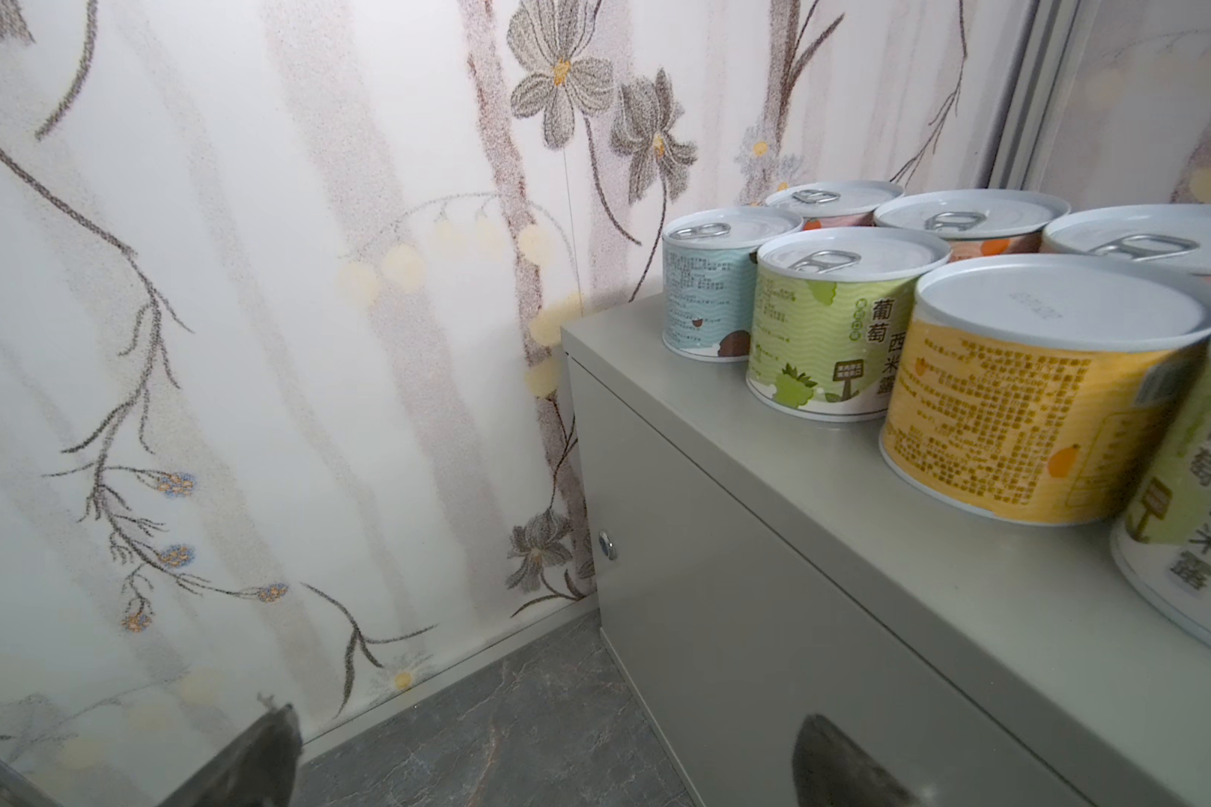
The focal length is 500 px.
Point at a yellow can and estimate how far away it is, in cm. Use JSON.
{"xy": [1051, 347], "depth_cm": 14.2}
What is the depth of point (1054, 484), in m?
0.159
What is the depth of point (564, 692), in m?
0.522
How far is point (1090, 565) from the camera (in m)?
0.152
